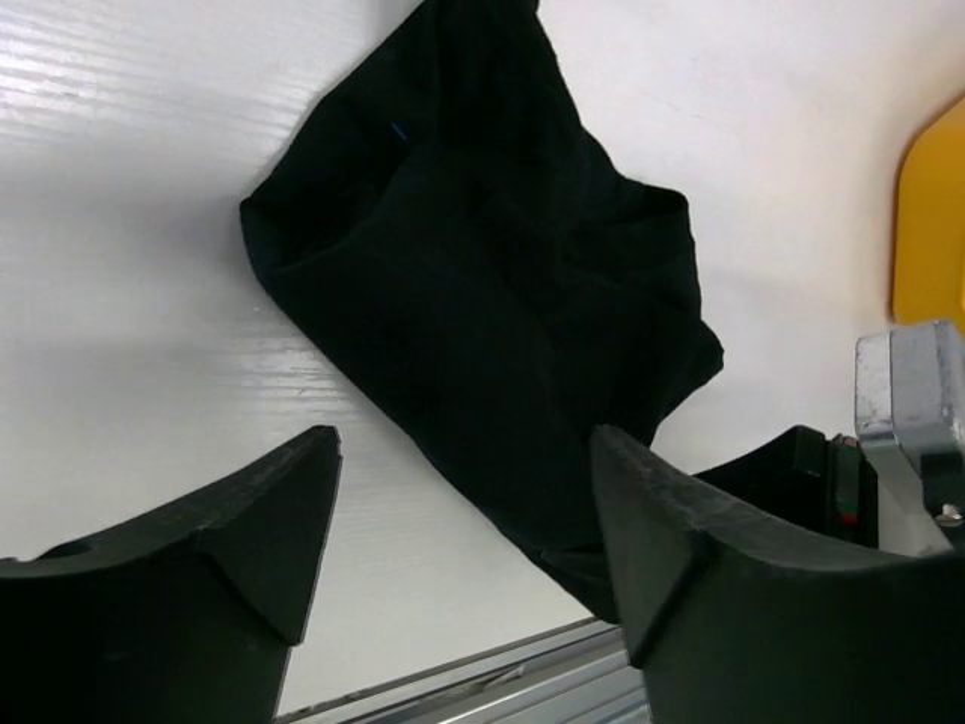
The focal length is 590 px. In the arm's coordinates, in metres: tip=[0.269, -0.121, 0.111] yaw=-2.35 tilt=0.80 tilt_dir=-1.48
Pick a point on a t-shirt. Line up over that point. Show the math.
T-shirt: pixel (468, 257)
Where the gripper would land: (332, 350)
Offset right in the image ≈ 0.060 m
Offset up in the image ≈ 0.032 m
Image right, in the arm's axes = (cos(yaw), sin(yaw)) = (cos(-2.35), sin(-2.35)) = (-0.703, -0.711)
Image up, in the arm's axes = (-sin(yaw), cos(yaw)) = (0.711, -0.703)
Move = offset right × image right + offset up × image up = 0.060 × (-0.703, -0.711) + 0.032 × (0.711, -0.703) = (-0.019, -0.065) m
New position = tip + move = (0.269, -0.121) + (-0.019, -0.065) = (0.250, -0.186) m
Length of the move = √((-0.019)² + (-0.065)²) = 0.068 m
Lined up before the move (within 0.02 m)? 0.068 ≥ 0.02, so no
